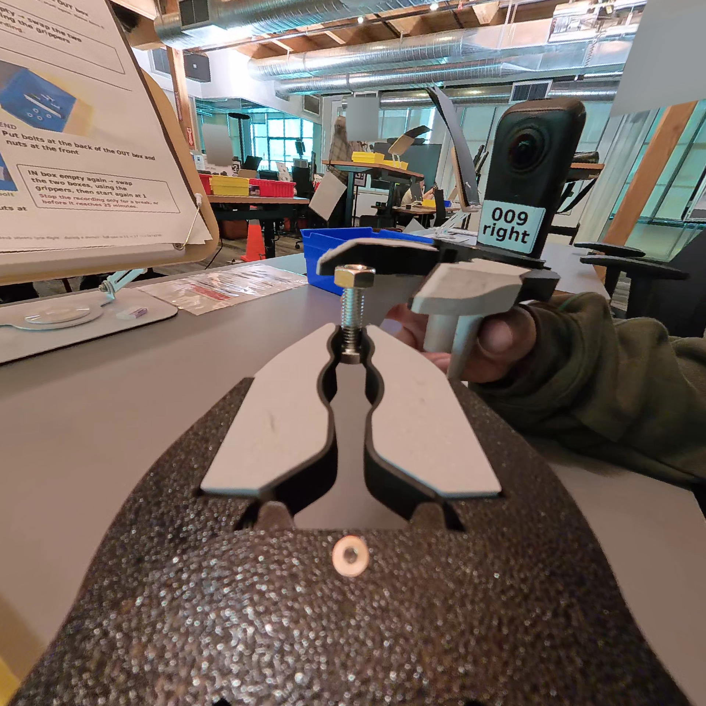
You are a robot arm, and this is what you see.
nearest to cam (the spot at pixel [641, 168]|the spot at pixel [681, 424]): spot at pixel [681, 424]
sensor-to-spot at pixel [477, 199] distance (centimetres): 127.5
the spot at pixel [87, 437] distance to camera (centimetres): 22.2
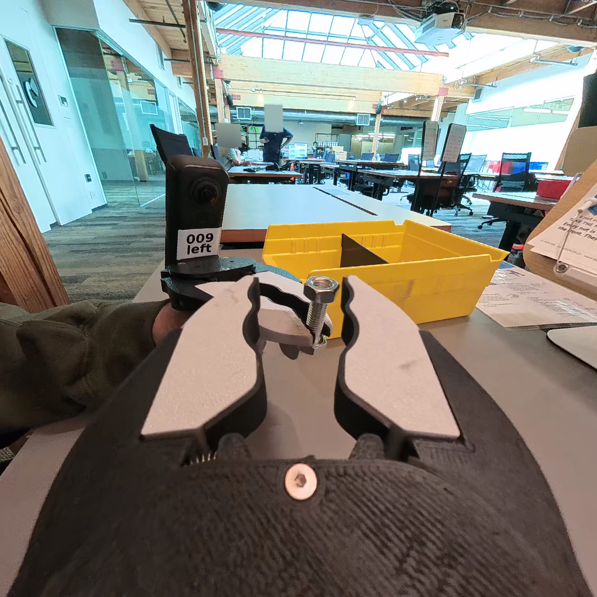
nearest to cam (the spot at pixel [107, 58]|the spot at pixel [204, 270]): spot at pixel [204, 270]
sensor-to-spot at pixel [570, 440] distance (centimetres): 22.6
the spot at pixel [354, 361] distance to camera (centimetres): 8.0
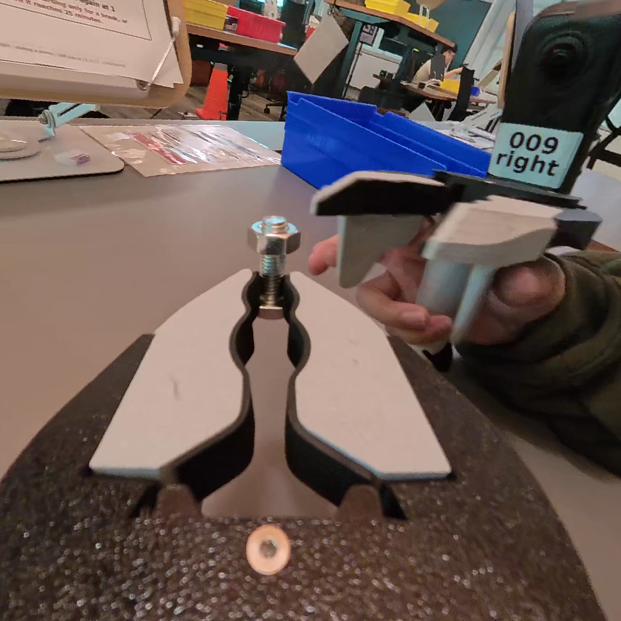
nearest to cam (the spot at pixel [244, 241]|the spot at pixel [592, 496]): spot at pixel [592, 496]
sensor-to-spot at pixel [217, 477] distance (centimetres): 7.0
the spot at pixel [525, 393] distance to camera (centimetres): 27.7
